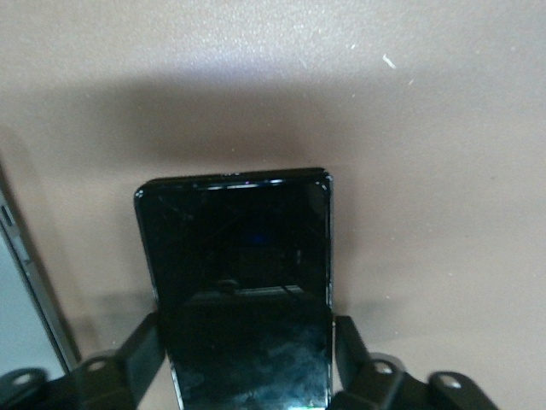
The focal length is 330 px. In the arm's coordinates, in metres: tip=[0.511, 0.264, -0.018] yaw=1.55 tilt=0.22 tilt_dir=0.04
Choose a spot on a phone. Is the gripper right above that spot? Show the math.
Phone: at (237, 243)
Going straight down, the gripper lands at: (253, 326)
Offset right in the picture ≈ -0.003 m
Offset up in the picture ≈ 0.057 m
Picture right, in the arm's axes = (cos(yaw), sin(yaw)) = (cos(1.55), sin(1.55)) = (0.021, 1.000)
Picture up, in the arm's axes = (-sin(yaw), cos(yaw)) = (-1.000, 0.021)
Move = offset right × picture right + offset up × picture up = -0.003 × (0.021, 1.000) + 0.057 × (-1.000, 0.021) = (-0.057, -0.002) m
New position = tip + move = (0.511, 0.264) + (-0.057, -0.002) = (0.454, 0.262) m
Distance to move = √((-0.057)² + (-0.002)²) = 0.057 m
Lined up (within 0.02 m)? 0.057 ≥ 0.02, so no
